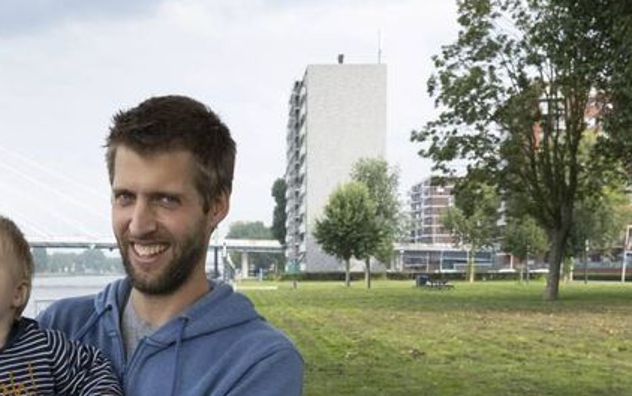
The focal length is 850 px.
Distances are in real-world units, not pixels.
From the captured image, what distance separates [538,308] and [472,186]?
5611 millimetres

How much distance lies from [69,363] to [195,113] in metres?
0.59

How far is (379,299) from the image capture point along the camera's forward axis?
38.5 m

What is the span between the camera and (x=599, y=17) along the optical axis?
68.2 ft

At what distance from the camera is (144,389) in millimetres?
1627

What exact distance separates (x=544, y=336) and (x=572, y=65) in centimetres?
920

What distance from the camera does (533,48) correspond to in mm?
30805

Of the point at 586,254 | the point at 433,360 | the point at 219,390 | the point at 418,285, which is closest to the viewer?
the point at 219,390

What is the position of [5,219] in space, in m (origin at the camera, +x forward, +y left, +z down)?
(1.94, 0.73, 0.05)

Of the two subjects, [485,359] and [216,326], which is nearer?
[216,326]

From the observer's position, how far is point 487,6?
3165 cm

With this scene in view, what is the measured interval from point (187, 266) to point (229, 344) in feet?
0.64

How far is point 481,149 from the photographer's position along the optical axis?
32488 millimetres

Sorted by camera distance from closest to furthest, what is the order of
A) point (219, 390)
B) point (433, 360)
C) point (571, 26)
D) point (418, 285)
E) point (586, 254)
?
point (219, 390)
point (433, 360)
point (571, 26)
point (418, 285)
point (586, 254)

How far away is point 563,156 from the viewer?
32880 mm

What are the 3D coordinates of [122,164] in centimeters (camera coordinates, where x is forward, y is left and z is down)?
(172, 39, -7)

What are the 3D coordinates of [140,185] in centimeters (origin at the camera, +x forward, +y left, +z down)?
(169, 35, -2)

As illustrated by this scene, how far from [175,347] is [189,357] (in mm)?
38

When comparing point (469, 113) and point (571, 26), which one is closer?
point (571, 26)

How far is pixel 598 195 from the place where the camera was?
32.7 metres

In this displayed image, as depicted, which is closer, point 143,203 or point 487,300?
point 143,203

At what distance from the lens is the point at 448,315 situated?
26.0m

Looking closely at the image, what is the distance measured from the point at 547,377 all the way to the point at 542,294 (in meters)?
28.5
